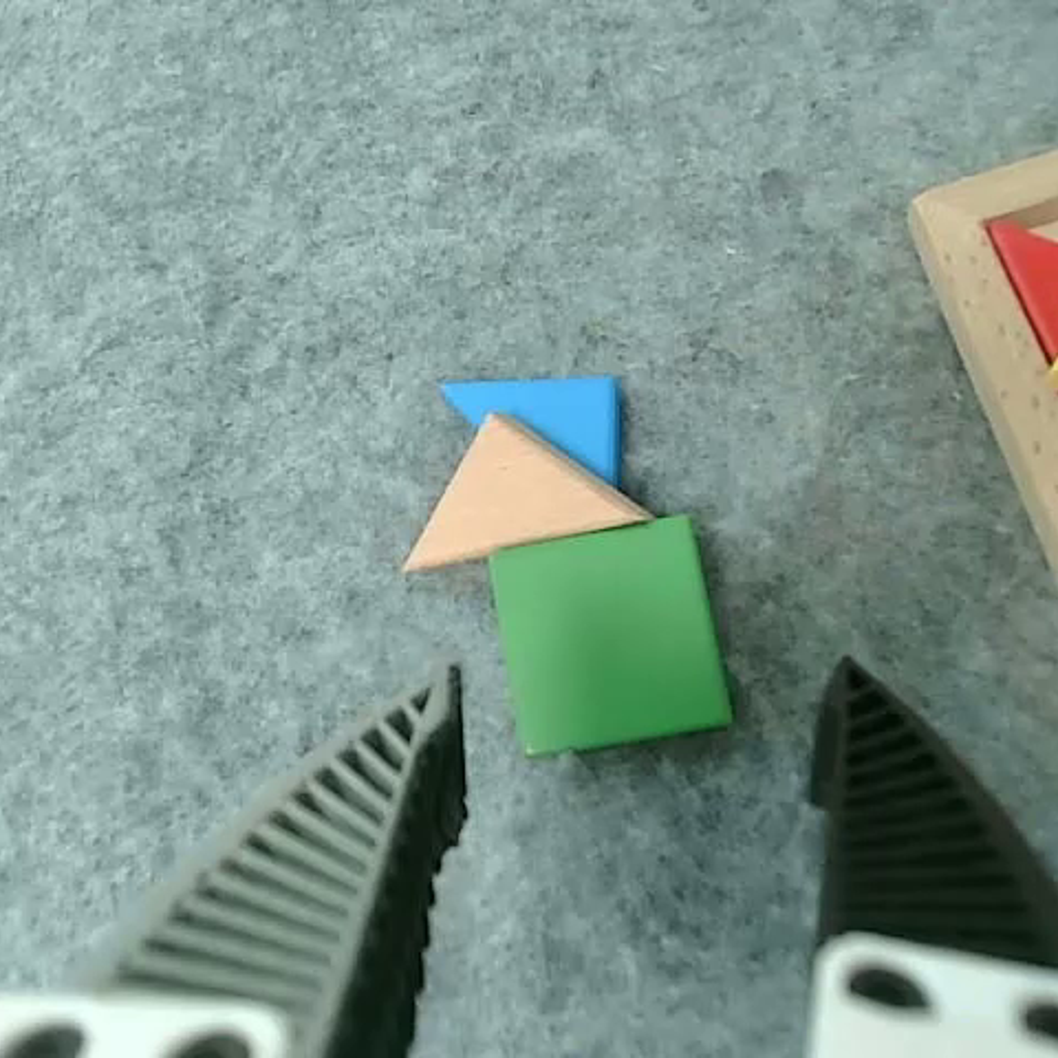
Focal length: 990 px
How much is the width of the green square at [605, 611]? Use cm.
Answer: 3.2 cm
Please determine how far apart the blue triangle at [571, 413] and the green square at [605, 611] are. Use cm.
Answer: 3.6 cm
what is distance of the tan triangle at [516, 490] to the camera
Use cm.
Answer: 15.6 cm
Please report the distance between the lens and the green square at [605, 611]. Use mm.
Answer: 150 mm
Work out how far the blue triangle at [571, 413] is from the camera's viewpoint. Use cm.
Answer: 16.6 cm
